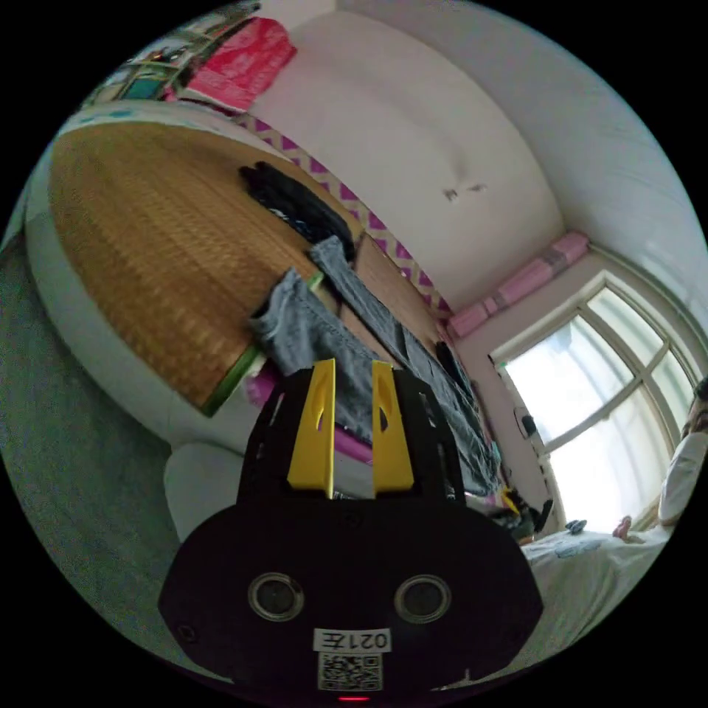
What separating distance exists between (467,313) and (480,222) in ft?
3.317

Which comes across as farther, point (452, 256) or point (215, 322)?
point (452, 256)

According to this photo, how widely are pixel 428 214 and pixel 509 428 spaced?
82.06 inches

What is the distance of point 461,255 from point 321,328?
2.274 metres

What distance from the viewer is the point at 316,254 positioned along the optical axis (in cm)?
46.0

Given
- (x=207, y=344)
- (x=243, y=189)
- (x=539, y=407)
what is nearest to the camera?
(x=207, y=344)

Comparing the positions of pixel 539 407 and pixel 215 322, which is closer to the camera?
pixel 215 322

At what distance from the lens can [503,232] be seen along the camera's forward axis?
65.71 inches

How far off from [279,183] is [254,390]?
49.9 centimetres

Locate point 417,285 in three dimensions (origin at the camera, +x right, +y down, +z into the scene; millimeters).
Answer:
(658, -834, 2211)

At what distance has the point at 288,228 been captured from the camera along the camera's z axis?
0.466 meters

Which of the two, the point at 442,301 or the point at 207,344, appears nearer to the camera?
the point at 207,344

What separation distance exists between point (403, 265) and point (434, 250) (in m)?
0.373

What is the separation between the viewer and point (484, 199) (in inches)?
58.06

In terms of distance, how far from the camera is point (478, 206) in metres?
1.542

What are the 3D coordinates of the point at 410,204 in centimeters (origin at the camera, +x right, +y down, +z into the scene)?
(49.8, -151.1, 166.4)

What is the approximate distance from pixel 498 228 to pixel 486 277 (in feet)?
1.952

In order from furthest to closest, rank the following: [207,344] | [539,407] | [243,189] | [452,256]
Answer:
[452,256], [539,407], [243,189], [207,344]

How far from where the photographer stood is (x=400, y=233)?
1870 mm

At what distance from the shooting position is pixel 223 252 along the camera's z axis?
0.251 metres

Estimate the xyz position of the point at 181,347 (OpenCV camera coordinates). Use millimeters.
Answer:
(-172, -12, 158)

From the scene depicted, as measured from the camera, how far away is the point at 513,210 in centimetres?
147.0

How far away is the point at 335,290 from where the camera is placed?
1.677 ft
